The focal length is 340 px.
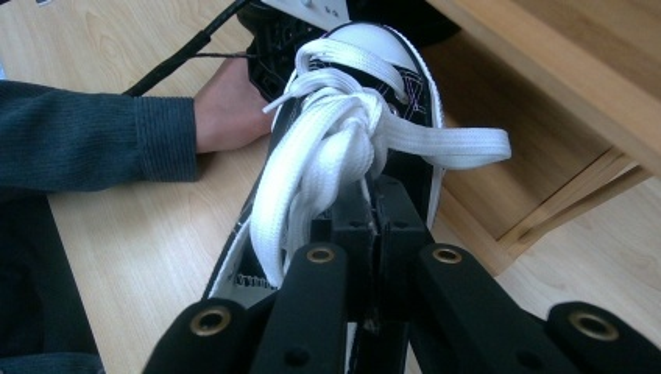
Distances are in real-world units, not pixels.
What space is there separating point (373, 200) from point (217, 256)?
0.249m

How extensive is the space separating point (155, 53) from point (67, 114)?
0.613ft

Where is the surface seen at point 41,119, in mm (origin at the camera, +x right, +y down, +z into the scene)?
(-225, -53, 262)

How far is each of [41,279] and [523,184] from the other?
0.479 metres

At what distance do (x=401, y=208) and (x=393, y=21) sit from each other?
1.060ft

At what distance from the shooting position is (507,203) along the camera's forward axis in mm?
308

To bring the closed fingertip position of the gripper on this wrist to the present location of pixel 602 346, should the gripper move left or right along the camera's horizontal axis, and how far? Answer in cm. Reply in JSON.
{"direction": "right", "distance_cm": 3.3}

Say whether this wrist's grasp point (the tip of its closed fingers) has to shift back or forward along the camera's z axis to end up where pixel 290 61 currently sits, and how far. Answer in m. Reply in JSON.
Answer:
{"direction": "forward", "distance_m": 0.149}

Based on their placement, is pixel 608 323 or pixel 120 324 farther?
pixel 120 324

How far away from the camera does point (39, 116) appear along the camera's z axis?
261 mm

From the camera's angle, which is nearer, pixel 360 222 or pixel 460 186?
pixel 360 222

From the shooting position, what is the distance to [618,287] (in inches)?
10.88

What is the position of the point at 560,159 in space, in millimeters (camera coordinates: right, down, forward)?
(220, -27, 320)

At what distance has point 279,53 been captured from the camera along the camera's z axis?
260 millimetres

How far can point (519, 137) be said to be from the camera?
33.2 cm

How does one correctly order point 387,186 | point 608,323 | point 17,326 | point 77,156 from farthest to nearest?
point 17,326, point 77,156, point 387,186, point 608,323

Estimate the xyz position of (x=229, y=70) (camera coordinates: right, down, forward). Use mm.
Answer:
(-87, -102, 296)

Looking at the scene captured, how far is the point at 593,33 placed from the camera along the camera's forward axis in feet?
0.491

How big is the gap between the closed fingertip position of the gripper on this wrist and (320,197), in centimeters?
2.1

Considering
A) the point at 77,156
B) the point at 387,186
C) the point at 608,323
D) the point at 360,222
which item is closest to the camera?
the point at 608,323

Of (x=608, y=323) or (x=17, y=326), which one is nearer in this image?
(x=608, y=323)

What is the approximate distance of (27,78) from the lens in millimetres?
418

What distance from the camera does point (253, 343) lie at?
6.0 centimetres

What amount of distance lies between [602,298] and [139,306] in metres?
0.393

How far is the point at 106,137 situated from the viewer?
0.906 ft

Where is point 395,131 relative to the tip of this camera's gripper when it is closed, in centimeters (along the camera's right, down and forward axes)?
(1.4, -2.7, 0.3)

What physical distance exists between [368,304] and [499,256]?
240 mm
